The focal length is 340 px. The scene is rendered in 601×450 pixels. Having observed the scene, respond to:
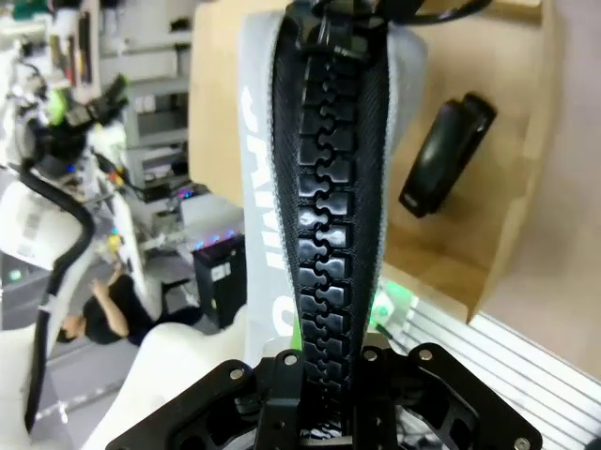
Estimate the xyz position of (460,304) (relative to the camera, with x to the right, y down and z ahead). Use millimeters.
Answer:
(123, 55, 238)

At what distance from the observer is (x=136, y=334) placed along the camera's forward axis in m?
2.254

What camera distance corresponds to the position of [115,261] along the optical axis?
84.05 inches

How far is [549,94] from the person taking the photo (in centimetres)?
15.3

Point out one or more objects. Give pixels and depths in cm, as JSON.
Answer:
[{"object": "box floor", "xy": [513, 142], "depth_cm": 23.7}, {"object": "stapler", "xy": [446, 156], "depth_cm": 24.9}]

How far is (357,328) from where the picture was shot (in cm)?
8.8

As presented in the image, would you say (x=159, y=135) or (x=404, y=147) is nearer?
(x=404, y=147)

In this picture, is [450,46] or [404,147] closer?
[450,46]

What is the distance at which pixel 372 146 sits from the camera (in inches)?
3.09

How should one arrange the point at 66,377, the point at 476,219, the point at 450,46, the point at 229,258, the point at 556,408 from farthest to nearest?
the point at 66,377 → the point at 229,258 → the point at 556,408 → the point at 476,219 → the point at 450,46

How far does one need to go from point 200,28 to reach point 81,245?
334 millimetres

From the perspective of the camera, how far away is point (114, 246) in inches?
78.93

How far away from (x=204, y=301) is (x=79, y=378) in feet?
6.924

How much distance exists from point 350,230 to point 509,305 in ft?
0.930

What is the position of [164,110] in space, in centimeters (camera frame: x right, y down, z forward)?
(-94.0, -85.4, 216.5)

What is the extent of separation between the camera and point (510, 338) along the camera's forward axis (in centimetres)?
41.9

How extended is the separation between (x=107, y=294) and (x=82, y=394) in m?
1.600

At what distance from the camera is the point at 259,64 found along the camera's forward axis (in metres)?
0.091
